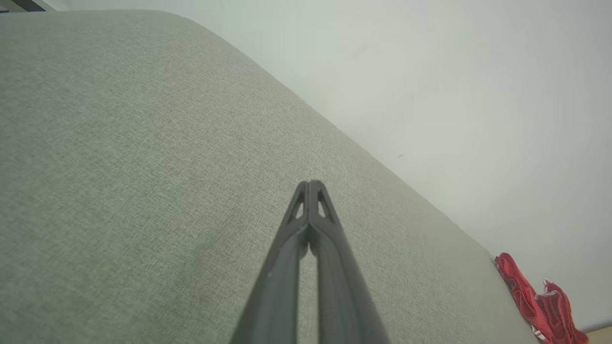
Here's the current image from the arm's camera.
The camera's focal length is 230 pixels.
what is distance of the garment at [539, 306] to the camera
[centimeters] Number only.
46.2
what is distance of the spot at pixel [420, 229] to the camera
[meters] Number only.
0.375
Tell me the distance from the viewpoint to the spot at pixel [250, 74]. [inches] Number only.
14.8
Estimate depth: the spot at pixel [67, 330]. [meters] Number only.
0.102
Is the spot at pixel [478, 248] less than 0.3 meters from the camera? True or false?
false
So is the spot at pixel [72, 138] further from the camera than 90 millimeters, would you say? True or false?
true
